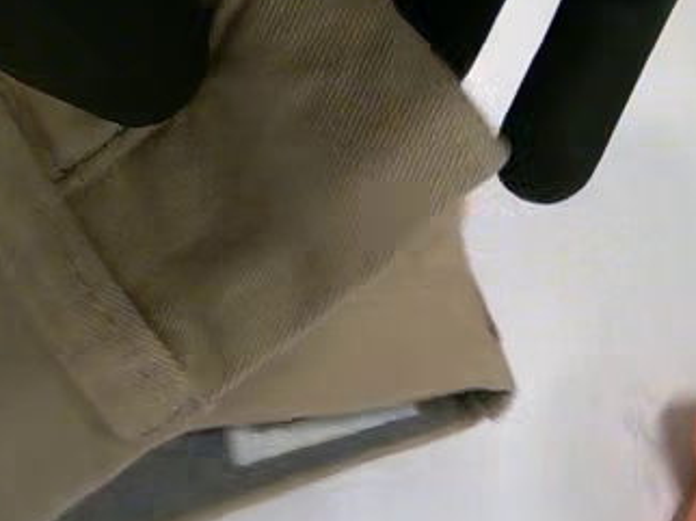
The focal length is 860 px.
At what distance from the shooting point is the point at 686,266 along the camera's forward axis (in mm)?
434

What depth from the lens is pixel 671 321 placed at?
1.328 ft

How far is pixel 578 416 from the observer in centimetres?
33.5

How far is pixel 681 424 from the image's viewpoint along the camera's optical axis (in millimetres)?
377

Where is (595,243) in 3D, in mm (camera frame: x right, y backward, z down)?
(109, -388, -8)

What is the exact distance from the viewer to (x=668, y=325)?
0.401m

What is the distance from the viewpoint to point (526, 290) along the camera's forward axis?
1.122ft

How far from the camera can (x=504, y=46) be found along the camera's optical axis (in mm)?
401

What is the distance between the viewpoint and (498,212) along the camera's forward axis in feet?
1.146

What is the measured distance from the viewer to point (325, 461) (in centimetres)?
24.5
